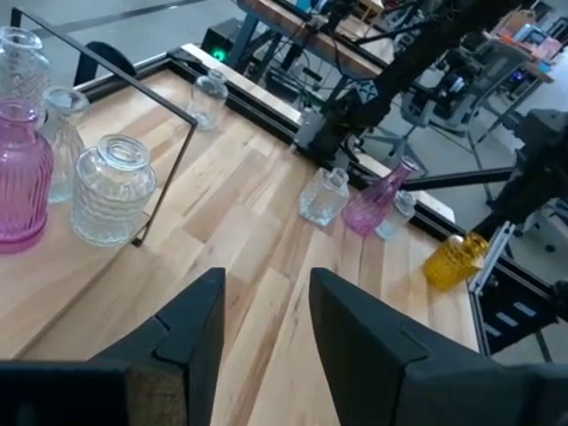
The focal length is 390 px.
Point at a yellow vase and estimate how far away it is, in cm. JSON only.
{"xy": [454, 263], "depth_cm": 65.5}
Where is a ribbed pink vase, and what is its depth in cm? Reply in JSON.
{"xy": [11, 161], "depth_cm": 28.4}
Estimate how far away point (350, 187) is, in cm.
79.5
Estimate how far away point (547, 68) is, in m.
4.181
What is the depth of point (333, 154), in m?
0.784
